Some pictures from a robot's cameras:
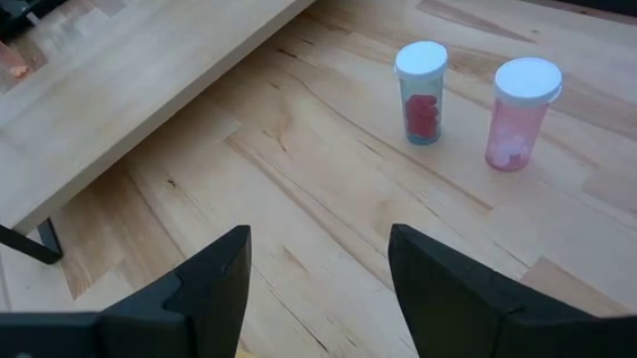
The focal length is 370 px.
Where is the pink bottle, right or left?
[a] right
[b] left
[a]
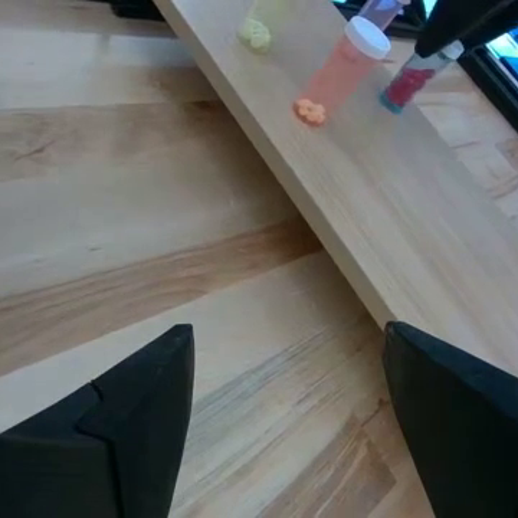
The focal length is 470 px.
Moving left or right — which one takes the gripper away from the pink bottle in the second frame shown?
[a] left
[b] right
[a]
